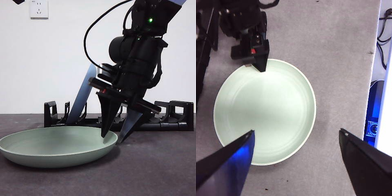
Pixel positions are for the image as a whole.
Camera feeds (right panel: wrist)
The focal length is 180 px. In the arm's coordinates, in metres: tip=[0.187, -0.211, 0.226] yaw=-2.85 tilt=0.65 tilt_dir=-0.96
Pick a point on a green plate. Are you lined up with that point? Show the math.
Green plate: pixel (265, 110)
Going straight down, the gripper lands at: (325, 142)
Offset right in the picture ≈ -0.113 m
Offset up in the picture ≈ 0.061 m
Picture right, in the arm's axes = (cos(yaw), sin(yaw)) = (cos(-2.85), sin(-2.85)) = (-0.958, -0.287)
Picture up, in the arm's axes = (-sin(yaw), cos(yaw)) = (0.287, -0.958)
Move = offset right × picture right + offset up × picture up = -0.113 × (-0.958, -0.287) + 0.061 × (0.287, -0.958) = (0.126, -0.026) m
Target = tip + move = (0.187, -0.211) + (0.126, -0.026) = (0.313, -0.237) m
Length of the move = √(0.126² + (-0.026)²) = 0.129 m
Lined up (within 0.02 m)? 0.129 ≥ 0.02, so no
